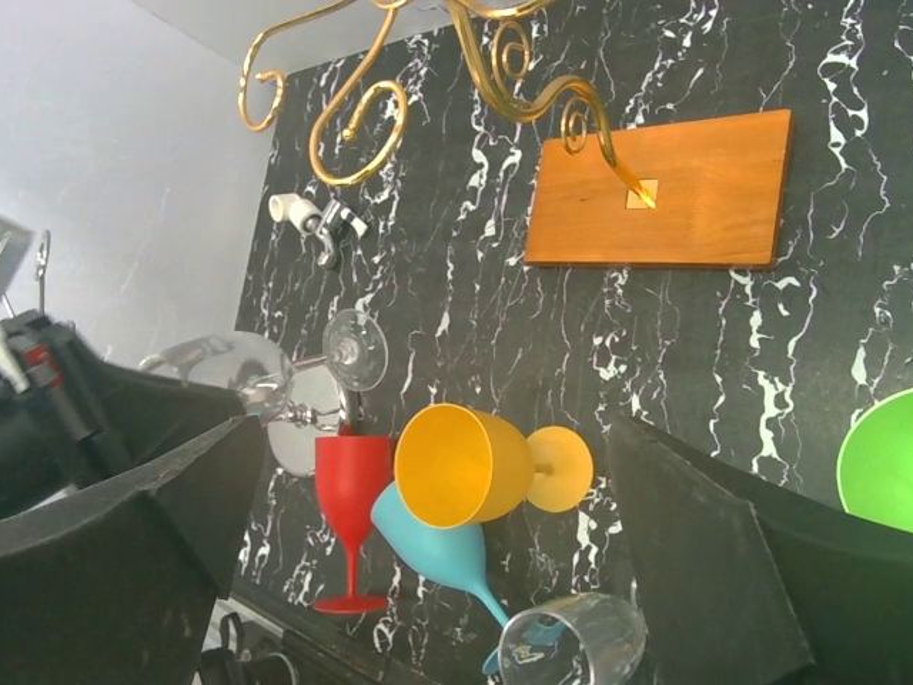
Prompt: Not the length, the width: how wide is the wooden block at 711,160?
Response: Looks like 12.0 centimetres.

